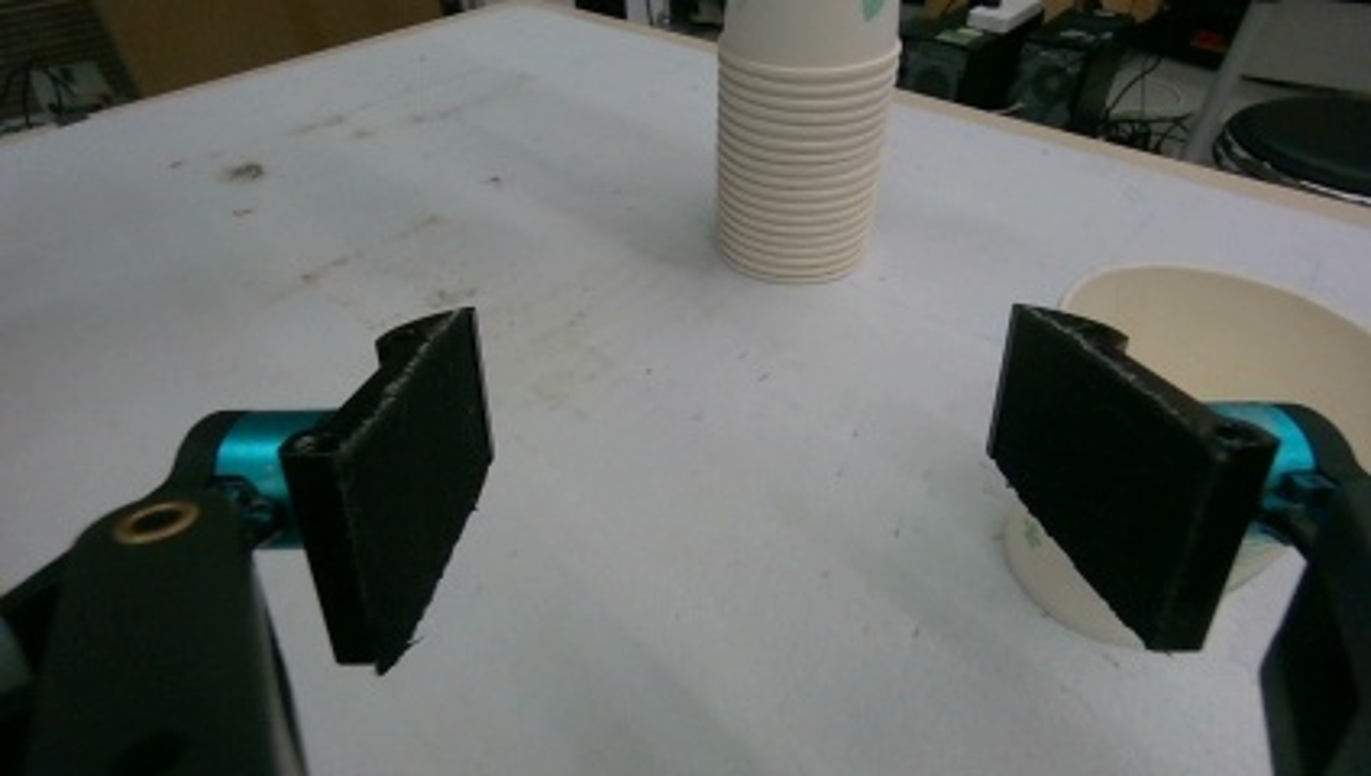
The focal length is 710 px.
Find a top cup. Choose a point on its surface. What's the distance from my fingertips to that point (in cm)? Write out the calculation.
Where the fingertips would meet: pixel (740, 428), depth ~ 11.2 cm
Top cup: pixel (787, 33), depth ~ 24.7 cm
Ahead = object depth - fingertip depth = 24.7 - 11.2 = 13.5 cm
Right of the fingertips ~ 2.7 cm
Down from the fingertips ~ -13.1 cm
Distance = sqrt(ahead**2 + right**2 + down**2) = sqrt(13.5**2 + 2.7**2 + (-13.1)**2) = 19.0 cm
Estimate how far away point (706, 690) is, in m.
0.18
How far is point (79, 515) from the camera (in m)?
0.23
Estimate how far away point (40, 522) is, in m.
0.23
